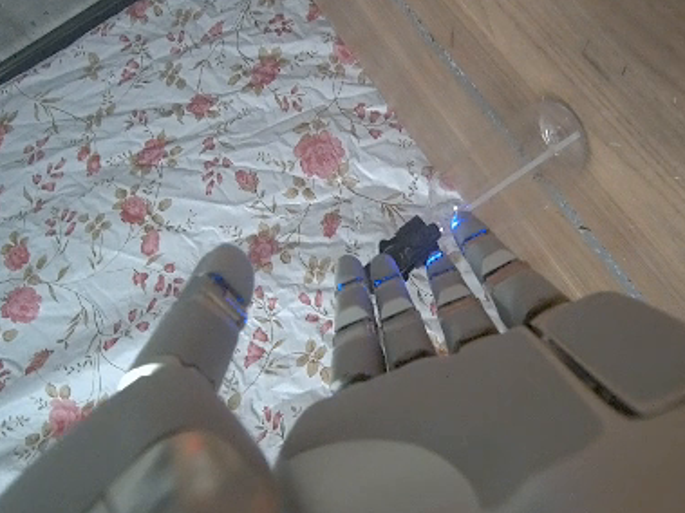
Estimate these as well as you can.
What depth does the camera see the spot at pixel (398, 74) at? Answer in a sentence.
By my estimate, the spot at pixel (398, 74) is 21.8 inches from the camera.
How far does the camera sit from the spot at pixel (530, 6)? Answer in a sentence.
From where the picture was taken, the spot at pixel (530, 6) is about 9.5 inches away.
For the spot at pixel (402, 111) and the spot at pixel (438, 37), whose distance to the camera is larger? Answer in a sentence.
Measured from the camera, the farther of the spot at pixel (402, 111) and the spot at pixel (438, 37) is the spot at pixel (402, 111).
